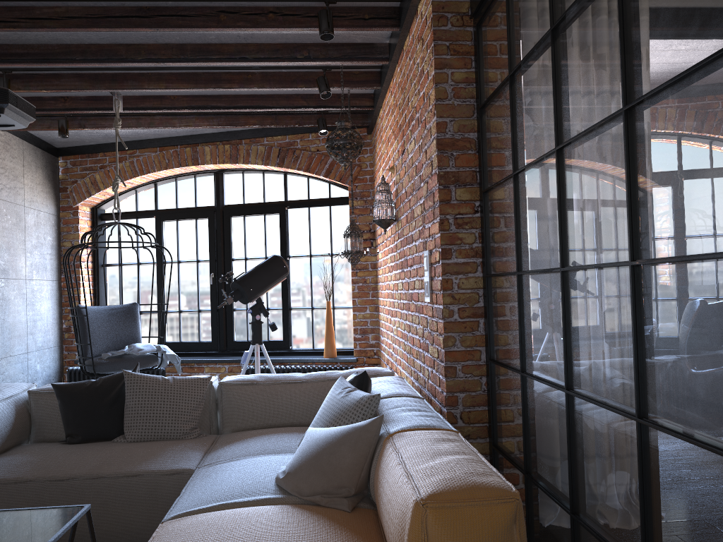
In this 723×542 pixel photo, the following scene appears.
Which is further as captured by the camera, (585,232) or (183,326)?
(183,326)

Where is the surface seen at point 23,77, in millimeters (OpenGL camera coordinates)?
(-2347, 1370, -4350)

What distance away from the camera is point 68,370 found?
6.20 m

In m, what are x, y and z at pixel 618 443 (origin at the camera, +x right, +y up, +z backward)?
(0.67, -0.44, -1.63)

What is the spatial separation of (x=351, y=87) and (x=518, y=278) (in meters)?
2.65

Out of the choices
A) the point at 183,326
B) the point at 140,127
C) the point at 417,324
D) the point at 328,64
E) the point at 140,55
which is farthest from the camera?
the point at 183,326

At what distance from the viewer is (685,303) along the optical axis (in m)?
1.31

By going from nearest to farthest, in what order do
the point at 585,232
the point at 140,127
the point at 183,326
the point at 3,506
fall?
the point at 585,232, the point at 3,506, the point at 140,127, the point at 183,326

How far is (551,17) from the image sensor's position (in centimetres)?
195

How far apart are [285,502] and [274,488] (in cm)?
12

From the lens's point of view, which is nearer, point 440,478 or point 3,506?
point 440,478

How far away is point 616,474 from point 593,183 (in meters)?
0.78

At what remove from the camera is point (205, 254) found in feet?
143

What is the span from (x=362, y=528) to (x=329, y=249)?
42412mm

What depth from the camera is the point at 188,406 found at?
11.0 feet

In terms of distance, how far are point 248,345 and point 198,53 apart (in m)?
3.18

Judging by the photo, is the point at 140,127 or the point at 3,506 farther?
the point at 140,127

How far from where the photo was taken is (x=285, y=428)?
3.36 m

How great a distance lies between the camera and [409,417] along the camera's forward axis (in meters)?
2.43

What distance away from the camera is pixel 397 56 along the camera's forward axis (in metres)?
3.84

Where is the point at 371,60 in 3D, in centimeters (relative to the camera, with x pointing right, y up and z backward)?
(7, 138, -401)

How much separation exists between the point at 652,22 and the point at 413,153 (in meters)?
2.13

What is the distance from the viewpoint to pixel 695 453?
1295 mm
